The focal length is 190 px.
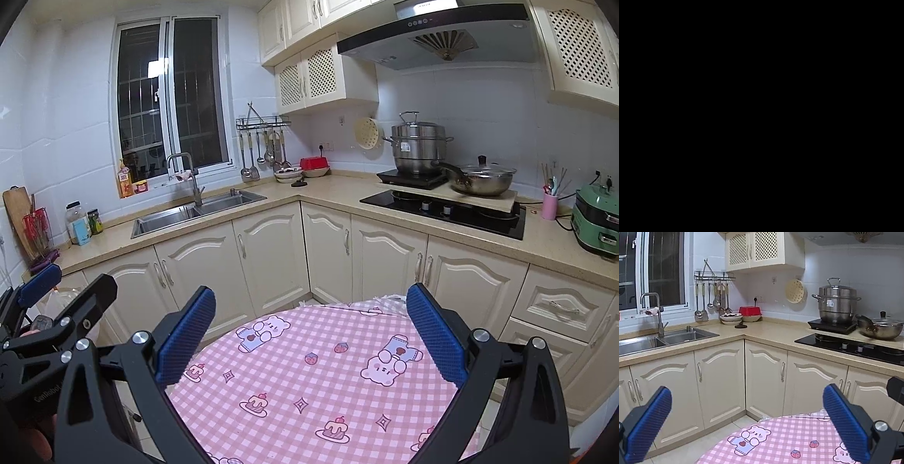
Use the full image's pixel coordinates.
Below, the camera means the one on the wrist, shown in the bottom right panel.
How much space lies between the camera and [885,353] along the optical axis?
93.3 centimetres

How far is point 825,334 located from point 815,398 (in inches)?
15.83

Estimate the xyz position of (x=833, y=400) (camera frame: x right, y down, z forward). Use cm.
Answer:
(4.3, 3.1, 10.1)

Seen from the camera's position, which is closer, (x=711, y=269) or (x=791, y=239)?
(x=791, y=239)

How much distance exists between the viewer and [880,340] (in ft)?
2.980

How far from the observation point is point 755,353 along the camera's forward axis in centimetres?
137.7

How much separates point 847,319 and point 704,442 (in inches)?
54.47

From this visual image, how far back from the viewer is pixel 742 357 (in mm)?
1453

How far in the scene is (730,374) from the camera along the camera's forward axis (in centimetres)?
140.1

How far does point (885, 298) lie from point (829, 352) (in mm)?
689

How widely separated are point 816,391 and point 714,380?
713mm

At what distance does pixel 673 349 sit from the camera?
40.43 inches

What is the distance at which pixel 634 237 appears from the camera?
112.2 centimetres

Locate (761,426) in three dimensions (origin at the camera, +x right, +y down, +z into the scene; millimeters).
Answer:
(4, 254, 560)

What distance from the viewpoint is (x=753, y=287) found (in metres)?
2.025

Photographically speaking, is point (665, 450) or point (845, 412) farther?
point (665, 450)
